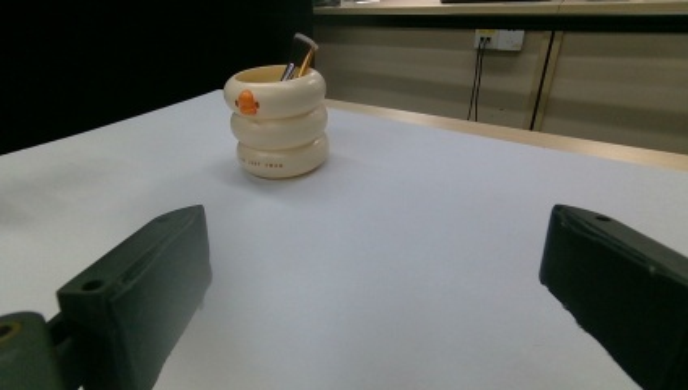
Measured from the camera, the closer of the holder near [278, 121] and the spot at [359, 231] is the spot at [359, 231].
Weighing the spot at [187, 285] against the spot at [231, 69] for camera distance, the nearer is the spot at [187, 285].
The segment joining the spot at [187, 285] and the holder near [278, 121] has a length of 27.5 centimetres.
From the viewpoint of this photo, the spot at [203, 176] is 38.7 centimetres away.
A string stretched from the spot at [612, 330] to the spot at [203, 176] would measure 38.1 centimetres.
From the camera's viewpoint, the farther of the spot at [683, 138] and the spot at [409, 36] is the spot at [409, 36].
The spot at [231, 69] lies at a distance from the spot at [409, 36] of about 77.2 centimetres.
